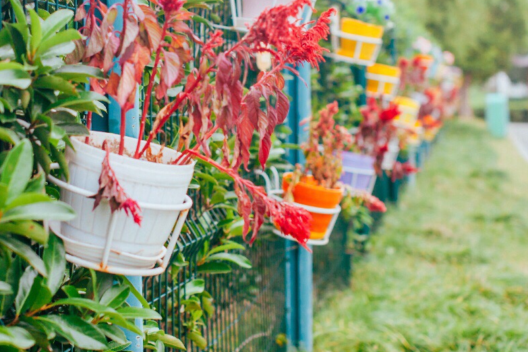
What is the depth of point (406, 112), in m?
6.11
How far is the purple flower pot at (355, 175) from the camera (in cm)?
398.8
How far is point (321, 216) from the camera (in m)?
3.06
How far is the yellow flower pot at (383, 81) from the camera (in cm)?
565.6
